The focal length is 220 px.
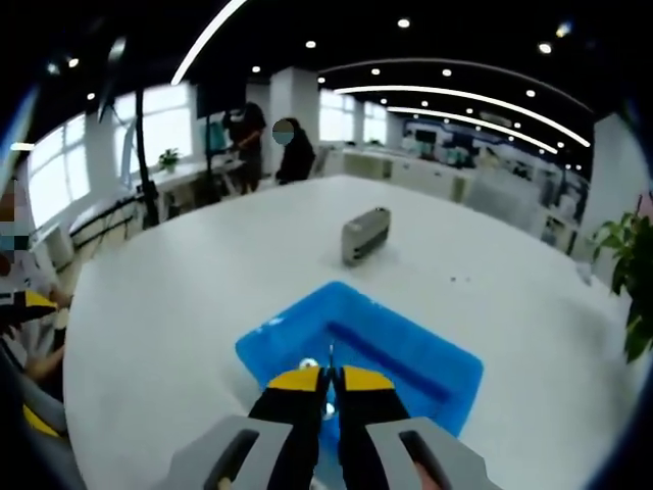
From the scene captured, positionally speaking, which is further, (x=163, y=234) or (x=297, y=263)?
(x=163, y=234)

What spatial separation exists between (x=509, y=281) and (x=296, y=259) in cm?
41.3

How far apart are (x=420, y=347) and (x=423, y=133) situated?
5280 mm

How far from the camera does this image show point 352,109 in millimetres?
4548

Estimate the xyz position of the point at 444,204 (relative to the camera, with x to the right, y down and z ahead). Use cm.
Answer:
(43.6, -21.1, 71.5)

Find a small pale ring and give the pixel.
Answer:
(305, 363)

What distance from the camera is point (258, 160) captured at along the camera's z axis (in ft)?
7.20

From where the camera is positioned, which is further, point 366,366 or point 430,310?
point 430,310

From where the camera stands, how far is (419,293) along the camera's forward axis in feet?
0.95

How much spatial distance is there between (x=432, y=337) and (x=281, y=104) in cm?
416.5

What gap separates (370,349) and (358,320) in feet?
0.11

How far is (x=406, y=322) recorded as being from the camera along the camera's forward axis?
6.98 inches

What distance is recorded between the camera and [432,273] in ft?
1.10

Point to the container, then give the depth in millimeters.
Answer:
(408, 352), 181 millimeters

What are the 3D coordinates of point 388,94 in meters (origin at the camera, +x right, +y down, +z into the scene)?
(1.530, -4.287, 4.211)

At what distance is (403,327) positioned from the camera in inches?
7.05

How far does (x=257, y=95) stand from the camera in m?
3.20

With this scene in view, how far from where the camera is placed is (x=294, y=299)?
0.27m
